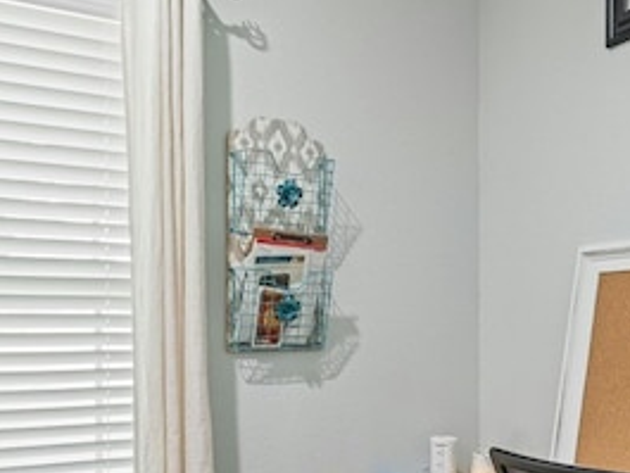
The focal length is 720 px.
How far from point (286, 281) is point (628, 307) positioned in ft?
3.12

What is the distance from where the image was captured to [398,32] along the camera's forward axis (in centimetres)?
244

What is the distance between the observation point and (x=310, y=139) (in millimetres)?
2225

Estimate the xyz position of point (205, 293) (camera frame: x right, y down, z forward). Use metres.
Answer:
(-0.30, 0.17, 2.02)

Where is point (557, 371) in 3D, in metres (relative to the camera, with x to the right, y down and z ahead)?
(0.74, 0.42, 2.14)

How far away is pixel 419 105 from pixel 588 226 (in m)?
0.70

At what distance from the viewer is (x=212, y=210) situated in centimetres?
208

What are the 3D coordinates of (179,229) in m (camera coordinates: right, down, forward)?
(-0.35, -0.01, 1.89)

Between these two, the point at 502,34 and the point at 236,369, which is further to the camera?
the point at 502,34

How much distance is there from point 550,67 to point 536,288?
2.25 ft

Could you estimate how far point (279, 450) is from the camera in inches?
82.2

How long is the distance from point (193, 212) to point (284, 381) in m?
0.59

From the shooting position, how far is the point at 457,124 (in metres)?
2.52

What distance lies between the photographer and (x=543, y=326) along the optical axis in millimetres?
2223

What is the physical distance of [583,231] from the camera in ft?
6.99

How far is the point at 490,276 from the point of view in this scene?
245 cm

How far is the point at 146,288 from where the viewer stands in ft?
5.99

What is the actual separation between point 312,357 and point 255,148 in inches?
25.2

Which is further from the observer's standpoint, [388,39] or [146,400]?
[388,39]

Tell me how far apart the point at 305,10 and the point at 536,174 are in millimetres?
875
